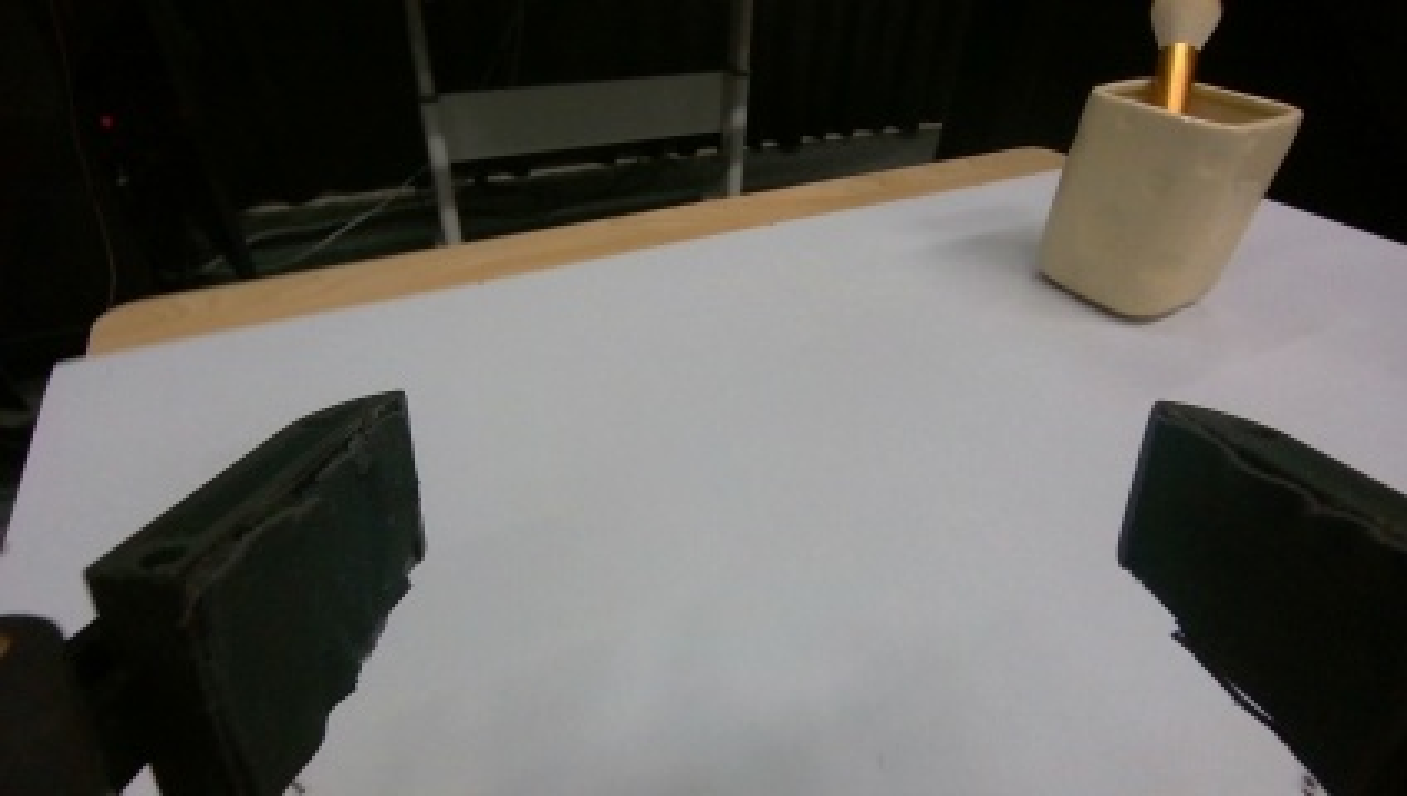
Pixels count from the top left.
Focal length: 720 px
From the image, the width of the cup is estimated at 10 centimeters.
